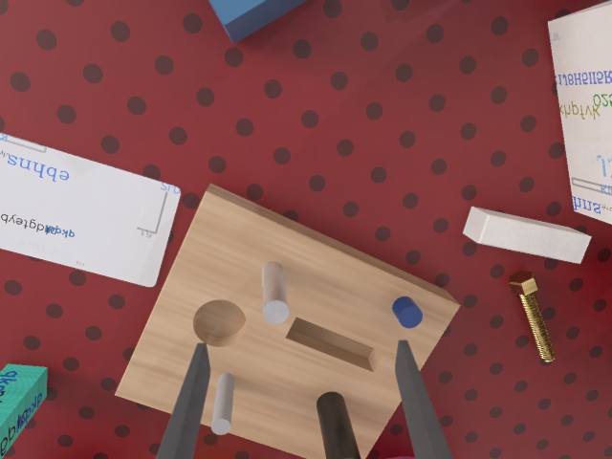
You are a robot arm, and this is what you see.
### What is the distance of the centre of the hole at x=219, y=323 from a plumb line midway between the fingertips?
Approximately 40 millimeters

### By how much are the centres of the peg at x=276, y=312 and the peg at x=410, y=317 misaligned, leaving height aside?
Approximately 68 millimeters

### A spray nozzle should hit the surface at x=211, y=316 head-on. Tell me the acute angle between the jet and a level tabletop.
Approximately 90 degrees

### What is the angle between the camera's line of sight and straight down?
Approximately 17 degrees

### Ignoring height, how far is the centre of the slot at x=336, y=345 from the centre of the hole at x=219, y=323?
Approximately 59 millimeters

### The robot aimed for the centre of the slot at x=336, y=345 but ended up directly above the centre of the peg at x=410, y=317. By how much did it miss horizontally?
Approximately 39 millimeters

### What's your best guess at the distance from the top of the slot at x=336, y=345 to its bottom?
Approximately 13 millimeters

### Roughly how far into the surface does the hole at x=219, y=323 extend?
Approximately 10 millimeters

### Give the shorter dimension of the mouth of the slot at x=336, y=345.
Approximately 13 millimeters

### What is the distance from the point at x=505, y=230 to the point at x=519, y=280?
Approximately 37 millimeters

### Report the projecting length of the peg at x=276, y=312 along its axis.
Approximately 43 millimeters

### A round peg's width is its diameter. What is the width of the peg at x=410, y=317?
Approximately 12 millimeters

